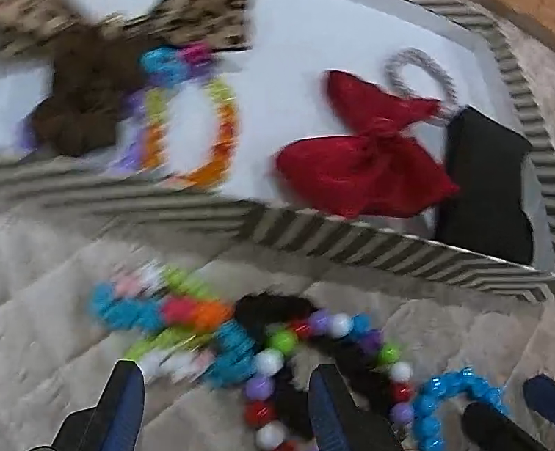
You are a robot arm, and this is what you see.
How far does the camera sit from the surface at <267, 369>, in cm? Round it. 15 cm
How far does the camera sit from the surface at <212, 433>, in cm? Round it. 15 cm
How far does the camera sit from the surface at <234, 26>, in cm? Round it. 22 cm
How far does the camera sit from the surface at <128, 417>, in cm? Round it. 9 cm
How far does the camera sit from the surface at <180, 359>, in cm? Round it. 15 cm
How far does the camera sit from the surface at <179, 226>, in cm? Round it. 18 cm
